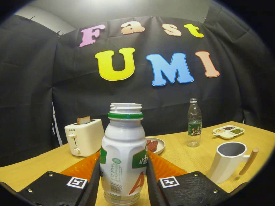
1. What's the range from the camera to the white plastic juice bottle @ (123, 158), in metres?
0.090 metres
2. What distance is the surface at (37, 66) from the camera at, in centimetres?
56.5 centimetres
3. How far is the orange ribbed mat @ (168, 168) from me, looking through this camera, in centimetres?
8.9 centimetres
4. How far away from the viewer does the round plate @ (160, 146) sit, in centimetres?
37.7 centimetres
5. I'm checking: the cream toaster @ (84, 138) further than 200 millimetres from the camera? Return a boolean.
true
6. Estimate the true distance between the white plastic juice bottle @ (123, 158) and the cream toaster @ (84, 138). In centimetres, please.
33.9 centimetres
